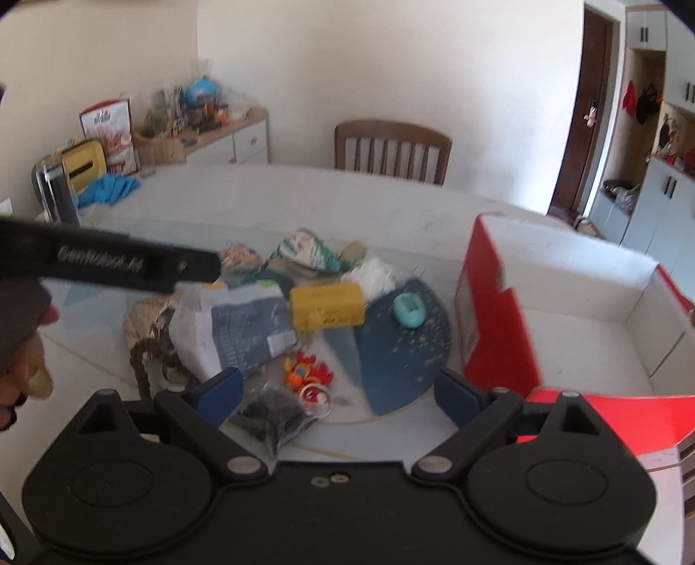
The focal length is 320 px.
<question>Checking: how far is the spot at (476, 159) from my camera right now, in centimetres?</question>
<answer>~117.4 centimetres.</answer>
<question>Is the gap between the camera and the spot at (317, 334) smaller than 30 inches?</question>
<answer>Yes.</answer>
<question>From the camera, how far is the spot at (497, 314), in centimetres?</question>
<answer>~22.1 centimetres.</answer>
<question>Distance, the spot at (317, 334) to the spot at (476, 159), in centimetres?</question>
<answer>~120.5 centimetres.</answer>
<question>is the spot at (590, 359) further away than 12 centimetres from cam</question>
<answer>Yes.</answer>
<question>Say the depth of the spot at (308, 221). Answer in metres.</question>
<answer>~0.496 metres.</answer>
